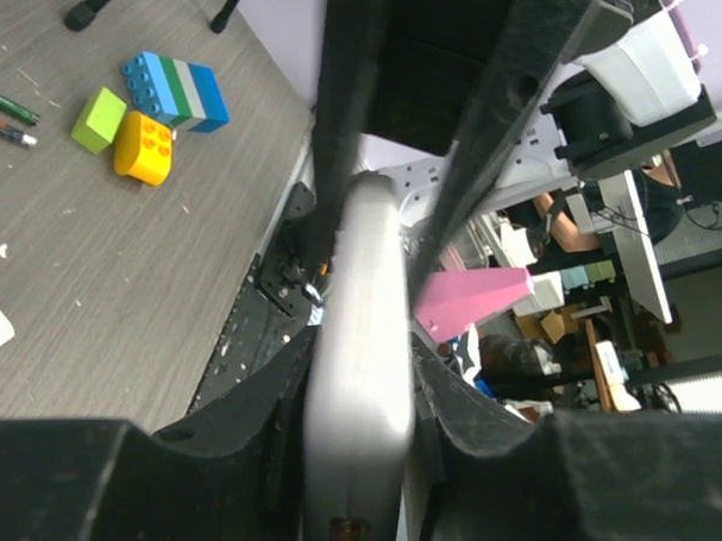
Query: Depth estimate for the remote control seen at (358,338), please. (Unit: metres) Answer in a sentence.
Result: The range from the camera to the remote control seen at (358,338) is 0.090 metres.
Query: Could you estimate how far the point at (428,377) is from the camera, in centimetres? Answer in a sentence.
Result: The camera sees the point at (428,377) at a depth of 9.8 centimetres.
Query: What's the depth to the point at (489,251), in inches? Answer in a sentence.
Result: The range from the camera to the point at (489,251) is 59.0 inches.
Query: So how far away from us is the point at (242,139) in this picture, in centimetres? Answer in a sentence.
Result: Relative to the camera, the point at (242,139) sits at a depth of 64.4 centimetres.
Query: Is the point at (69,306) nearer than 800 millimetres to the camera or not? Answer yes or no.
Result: Yes
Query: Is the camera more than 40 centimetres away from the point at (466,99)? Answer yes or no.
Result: No
